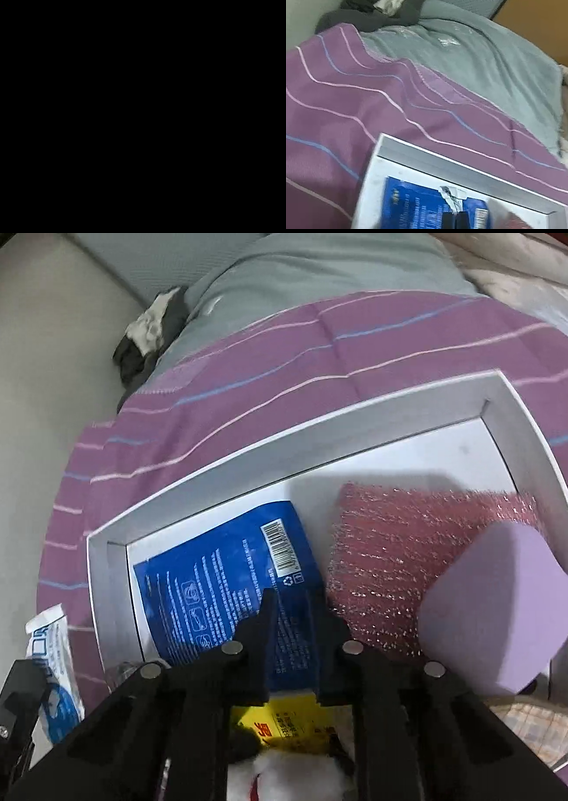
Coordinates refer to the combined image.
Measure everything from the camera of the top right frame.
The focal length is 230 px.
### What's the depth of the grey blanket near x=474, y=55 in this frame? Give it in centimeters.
54.5

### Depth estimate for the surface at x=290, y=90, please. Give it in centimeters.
21.2

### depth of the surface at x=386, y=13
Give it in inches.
23.4

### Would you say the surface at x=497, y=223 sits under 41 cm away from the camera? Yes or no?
Yes

